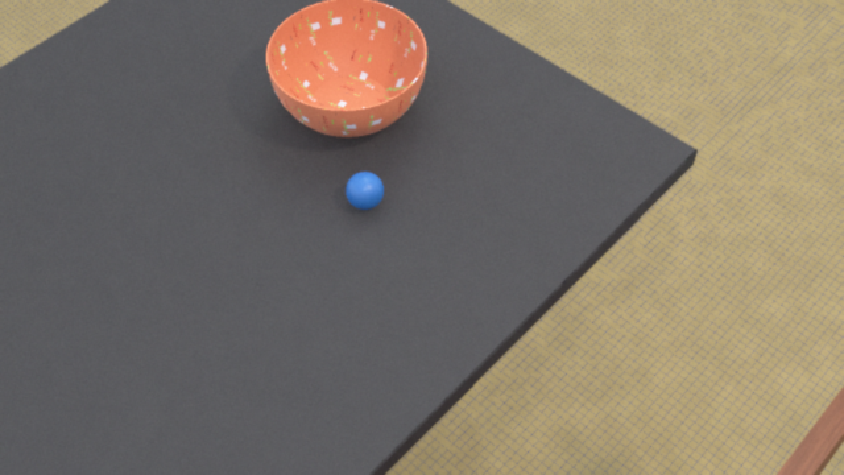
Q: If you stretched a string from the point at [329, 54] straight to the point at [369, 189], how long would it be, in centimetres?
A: ~22.5 centimetres
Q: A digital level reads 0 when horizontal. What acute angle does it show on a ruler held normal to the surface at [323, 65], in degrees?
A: ~43°
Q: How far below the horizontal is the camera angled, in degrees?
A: ~53°
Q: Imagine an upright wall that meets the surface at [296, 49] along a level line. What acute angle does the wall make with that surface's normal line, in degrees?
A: ~68°
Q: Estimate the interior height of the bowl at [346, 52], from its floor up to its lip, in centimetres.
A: ~8.4 centimetres
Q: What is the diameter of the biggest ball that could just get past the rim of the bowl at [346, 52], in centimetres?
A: ~17.6 centimetres
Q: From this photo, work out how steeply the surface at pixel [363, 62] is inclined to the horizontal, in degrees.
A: ~45°
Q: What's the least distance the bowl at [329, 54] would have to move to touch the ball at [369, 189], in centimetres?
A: ~4.8 centimetres
